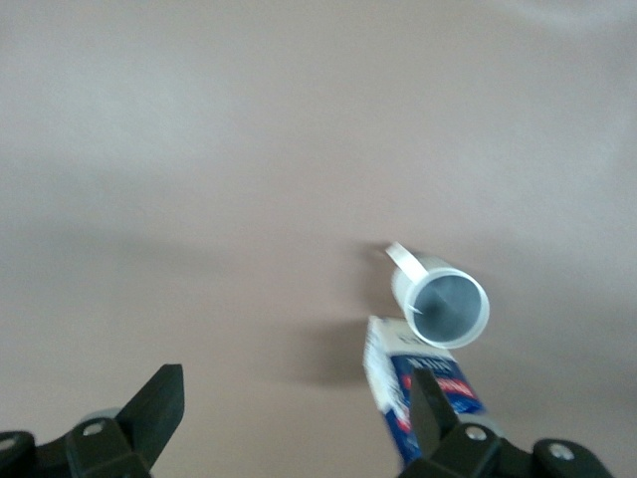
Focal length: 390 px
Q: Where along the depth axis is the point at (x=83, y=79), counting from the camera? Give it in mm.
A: 448
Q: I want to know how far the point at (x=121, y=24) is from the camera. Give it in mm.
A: 439
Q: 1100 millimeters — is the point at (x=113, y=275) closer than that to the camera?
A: Yes
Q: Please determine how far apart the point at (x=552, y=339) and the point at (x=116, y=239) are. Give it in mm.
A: 571
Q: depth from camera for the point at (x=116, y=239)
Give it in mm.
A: 479
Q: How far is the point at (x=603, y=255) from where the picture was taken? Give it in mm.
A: 479
